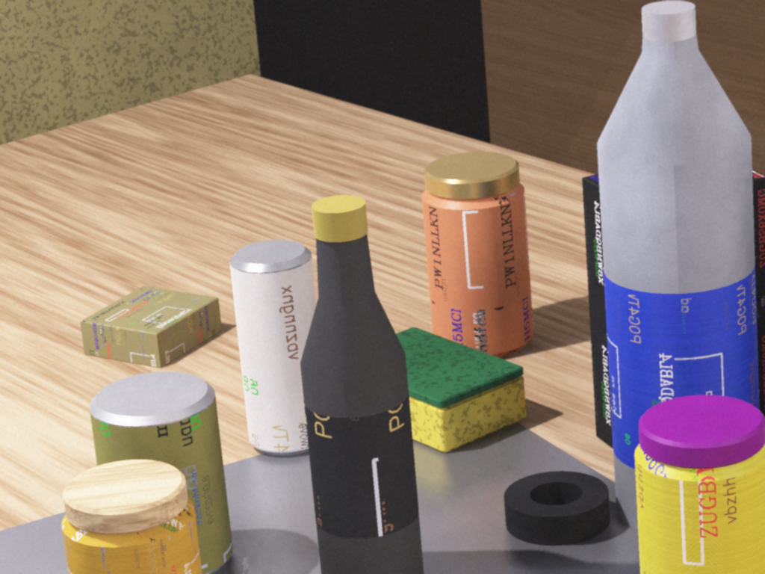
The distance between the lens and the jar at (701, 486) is 1.3m.
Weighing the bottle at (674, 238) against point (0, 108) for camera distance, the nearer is the bottle at (674, 238).
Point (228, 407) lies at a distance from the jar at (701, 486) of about 0.5m.
